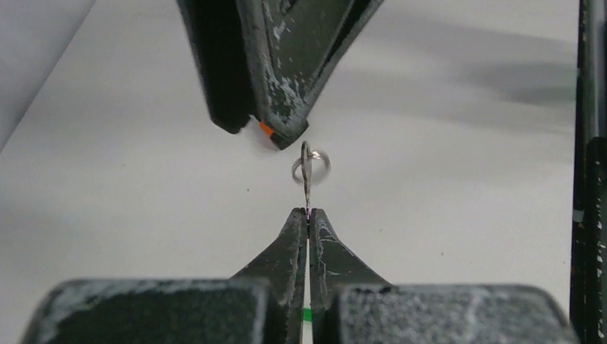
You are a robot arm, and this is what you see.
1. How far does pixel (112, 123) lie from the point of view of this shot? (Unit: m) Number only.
0.504
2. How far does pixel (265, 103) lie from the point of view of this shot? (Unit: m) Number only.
0.106
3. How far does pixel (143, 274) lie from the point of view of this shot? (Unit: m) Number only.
0.413
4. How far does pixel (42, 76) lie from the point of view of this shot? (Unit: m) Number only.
0.554
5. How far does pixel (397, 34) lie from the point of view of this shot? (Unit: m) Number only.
0.481
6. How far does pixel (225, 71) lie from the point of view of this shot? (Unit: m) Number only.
0.127
